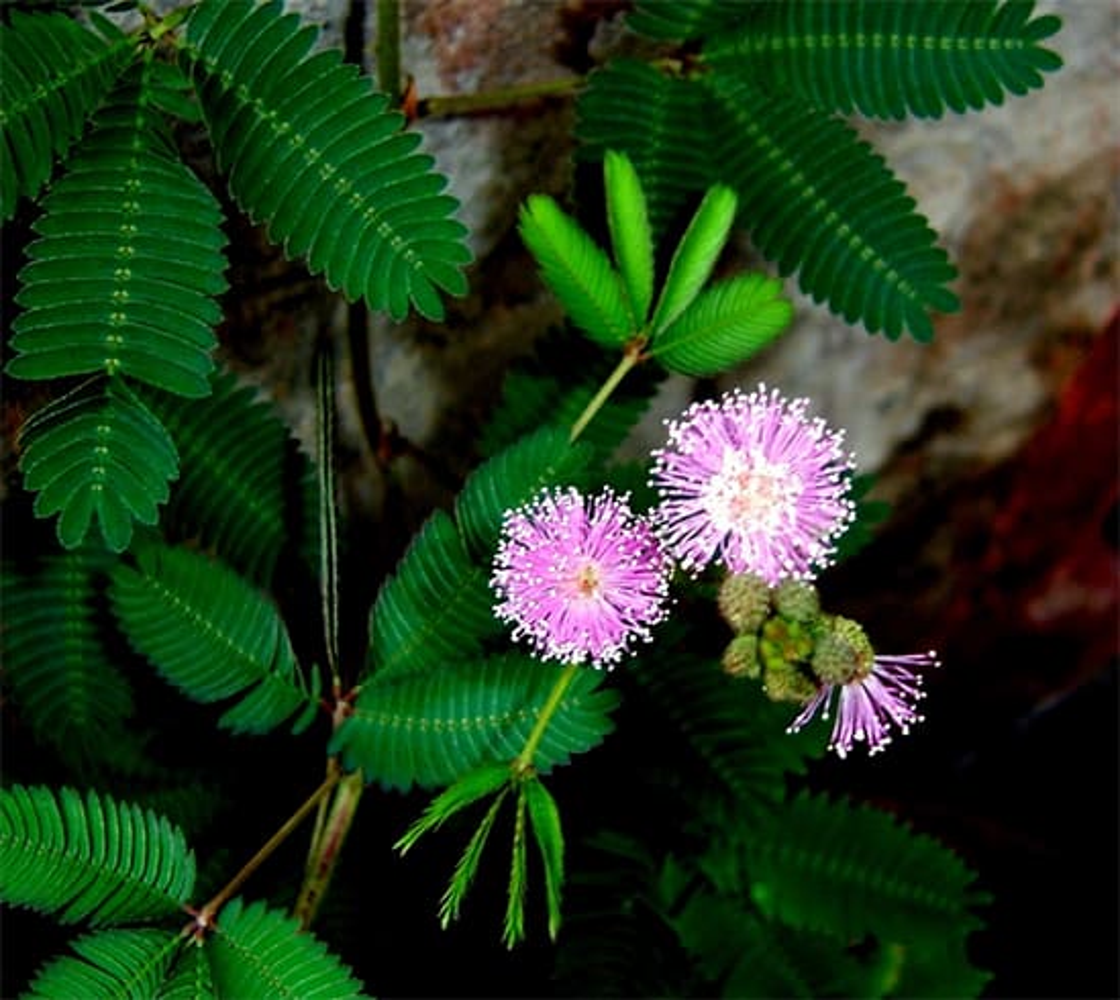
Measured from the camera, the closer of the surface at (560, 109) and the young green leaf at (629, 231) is the young green leaf at (629, 231).
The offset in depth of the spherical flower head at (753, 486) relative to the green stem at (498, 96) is -5 cm.
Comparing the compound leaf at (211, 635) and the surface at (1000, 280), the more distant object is the surface at (1000, 280).
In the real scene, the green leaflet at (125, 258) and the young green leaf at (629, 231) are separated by 5 cm, point to point.
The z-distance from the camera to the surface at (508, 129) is 29 cm.
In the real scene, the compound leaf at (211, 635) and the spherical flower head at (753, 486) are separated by 6 cm, point to point.
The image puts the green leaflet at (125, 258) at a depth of 23 cm.
